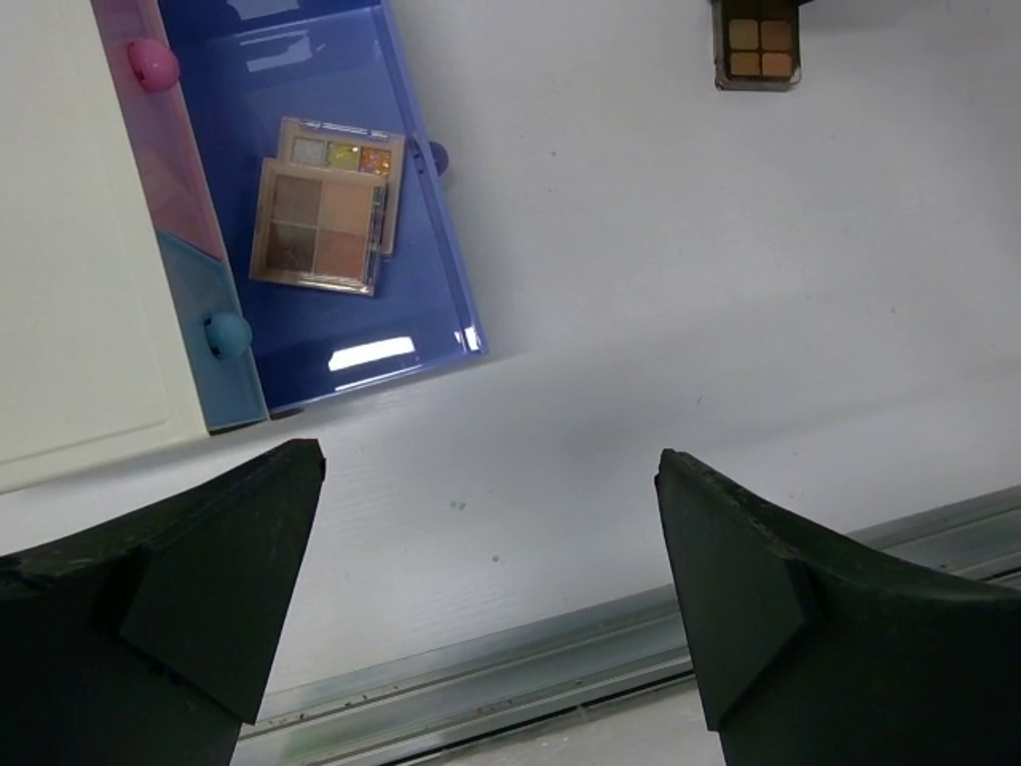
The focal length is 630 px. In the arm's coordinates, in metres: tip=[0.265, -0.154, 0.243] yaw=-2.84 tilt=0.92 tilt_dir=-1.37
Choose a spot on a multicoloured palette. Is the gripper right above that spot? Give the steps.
Multicoloured palette: pixel (340, 155)
Going straight down, the gripper lands at: (454, 427)
Error right in the picture ≈ -0.067 m
Error up in the picture ≈ 0.157 m
Picture right, in the arm's axes = (cos(yaw), sin(yaw)) = (cos(-2.84), sin(-2.84)) = (-0.955, -0.297)
Picture up, in the arm's axes = (-sin(yaw), cos(yaw)) = (0.297, -0.955)
Move = error right · picture right + error up · picture up = -0.067 · (-0.955, -0.297) + 0.157 · (0.297, -0.955) = (0.111, -0.130) m
Goal = tip + move = (0.265, -0.154) + (0.111, -0.130) = (0.376, -0.284) m
Distance to move = √(0.111² + (-0.130)²) = 0.171 m
Lined up (within 0.02 m)? 0.171 ≥ 0.02, so no
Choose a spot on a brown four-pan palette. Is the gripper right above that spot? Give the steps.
Brown four-pan palette: pixel (319, 227)
Going straight down, the gripper lands at: (454, 427)
Error right in the picture ≈ -0.077 m
Error up in the picture ≈ 0.111 m
Picture right, in the arm's axes = (cos(yaw), sin(yaw)) = (cos(-2.84), sin(-2.84)) = (-0.955, -0.297)
Picture up, in the arm's axes = (-sin(yaw), cos(yaw)) = (0.297, -0.955)
Move = error right · picture right + error up · picture up = -0.077 · (-0.955, -0.297) + 0.111 · (0.297, -0.955) = (0.107, -0.083) m
Goal = tip + move = (0.265, -0.154) + (0.107, -0.083) = (0.372, -0.237) m
Distance to move = √(0.107² + (-0.083)²) = 0.135 m
Lined up (within 0.02 m)? 0.135 ≥ 0.02, so no
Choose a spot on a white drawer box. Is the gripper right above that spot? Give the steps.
White drawer box: pixel (64, 240)
Going straight down, the gripper lands at: (454, 427)
Error right in the picture ≈ -0.136 m
Error up in the picture ≈ 0.067 m
Picture right, in the arm's axes = (cos(yaw), sin(yaw)) = (cos(-2.84), sin(-2.84)) = (-0.955, -0.297)
Picture up, in the arm's axes = (-sin(yaw), cos(yaw)) = (0.297, -0.955)
Move = error right · picture right + error up · picture up = -0.136 · (-0.955, -0.297) + 0.067 · (0.297, -0.955) = (0.150, -0.024) m
Goal = tip + move = (0.265, -0.154) + (0.150, -0.024) = (0.415, -0.178) m
Distance to move = √(0.150² + (-0.024)²) = 0.152 m
Lined up (within 0.02 m)? 0.152 ≥ 0.02, so no
